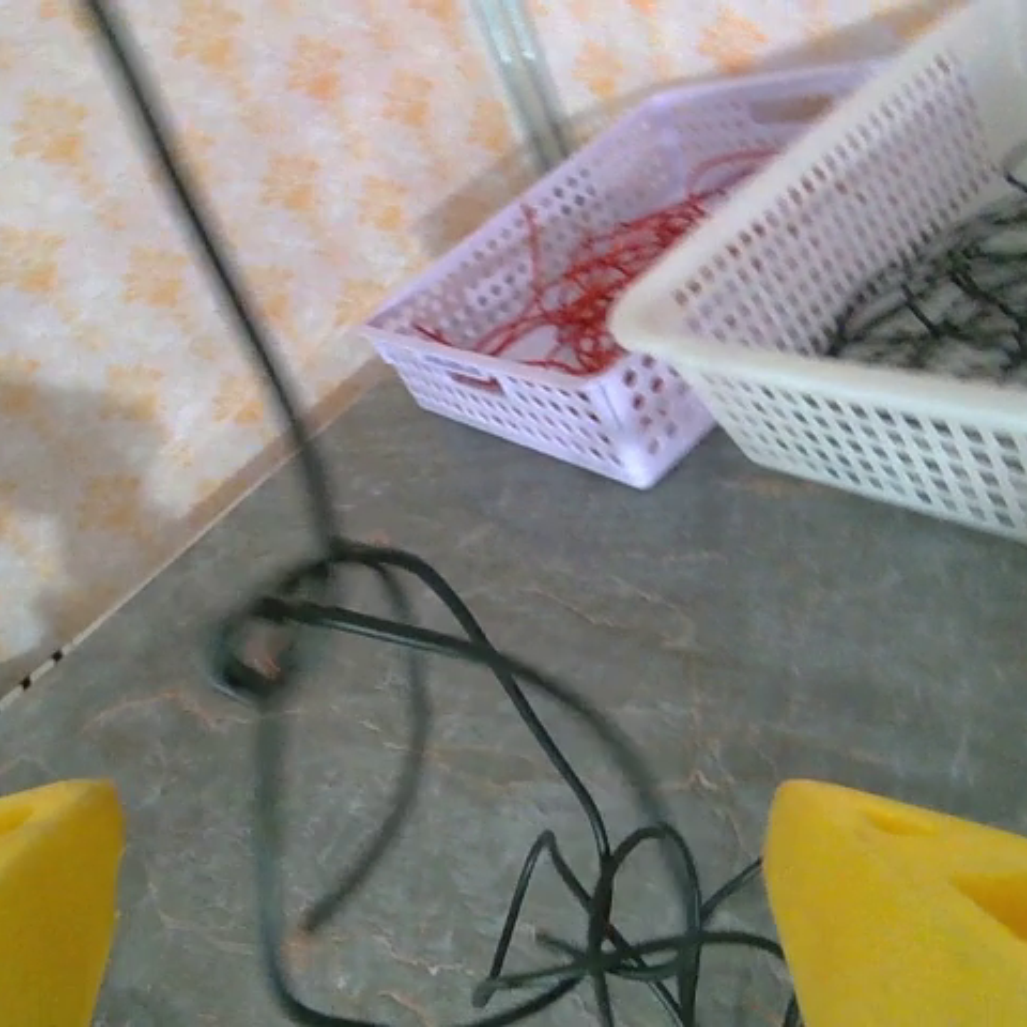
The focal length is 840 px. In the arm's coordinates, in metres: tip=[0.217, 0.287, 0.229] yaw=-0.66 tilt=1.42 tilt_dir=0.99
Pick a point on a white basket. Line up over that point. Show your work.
White basket: pixel (737, 309)
Spot straight below the gripper: below the image
Gap right in the image ≈ 0.095 m
Gap up in the image ≈ 0.344 m
Image right, in the arm's axes = (cos(yaw), sin(yaw)) = (cos(-0.66), sin(-0.66)) = (0.790, -0.613)
Image up, in the arm's axes = (-sin(yaw), cos(yaw)) = (0.613, 0.790)
Move = gap right × image right + gap up × image up = 0.095 × (0.790, -0.613) + 0.344 × (0.613, 0.790) = (0.286, 0.214) m
New position = tip + move = (0.217, 0.287) + (0.286, 0.214) = (0.503, 0.501) m
Distance to move = √(0.286² + 0.214²) = 0.357 m
Already lined up (within 0.02 m)? 0.357 ≥ 0.02, so no
